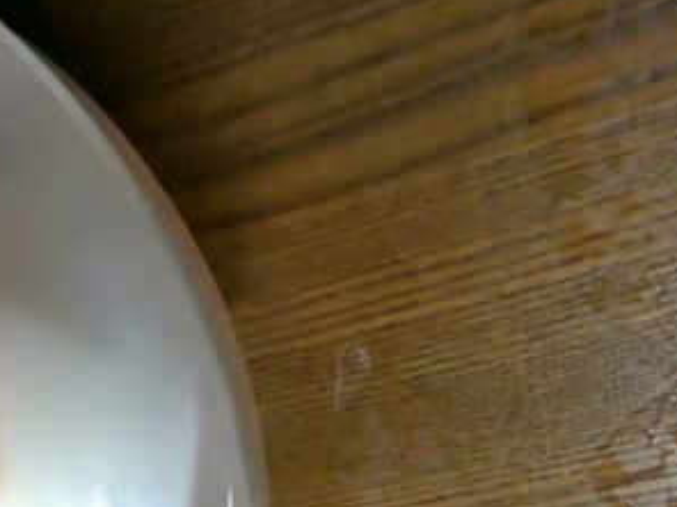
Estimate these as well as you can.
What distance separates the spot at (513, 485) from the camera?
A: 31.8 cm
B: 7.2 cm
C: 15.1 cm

C: 15.1 cm

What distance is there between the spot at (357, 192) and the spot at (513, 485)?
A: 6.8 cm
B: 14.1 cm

A: 6.8 cm

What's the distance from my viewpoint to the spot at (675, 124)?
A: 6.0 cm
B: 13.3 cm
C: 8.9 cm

B: 13.3 cm

